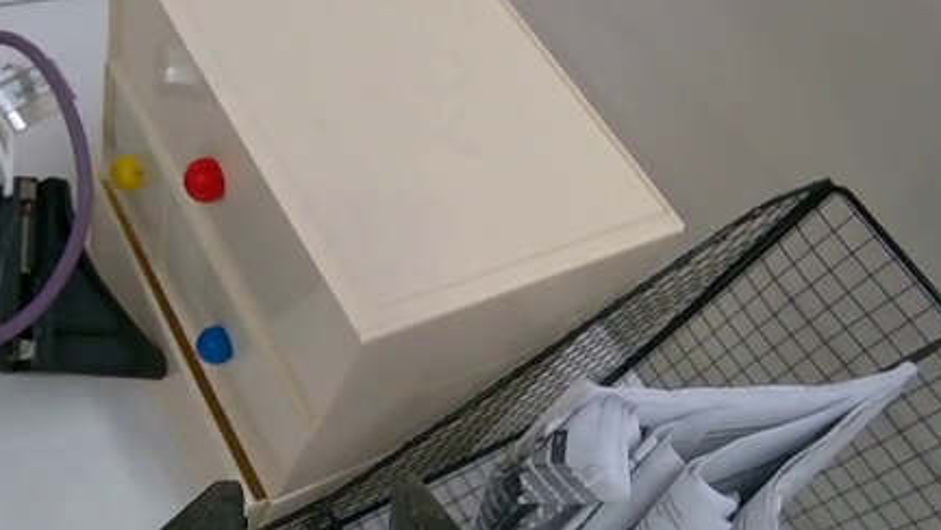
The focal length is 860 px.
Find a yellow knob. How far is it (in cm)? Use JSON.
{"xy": [129, 174], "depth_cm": 45.2}
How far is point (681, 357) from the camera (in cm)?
60.0
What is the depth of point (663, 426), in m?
0.307
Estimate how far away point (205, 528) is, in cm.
11.6
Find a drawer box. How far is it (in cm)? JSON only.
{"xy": [427, 207], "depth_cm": 33.6}
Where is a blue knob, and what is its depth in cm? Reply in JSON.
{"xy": [216, 346], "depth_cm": 41.5}
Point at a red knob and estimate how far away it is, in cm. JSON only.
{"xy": [205, 183], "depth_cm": 35.9}
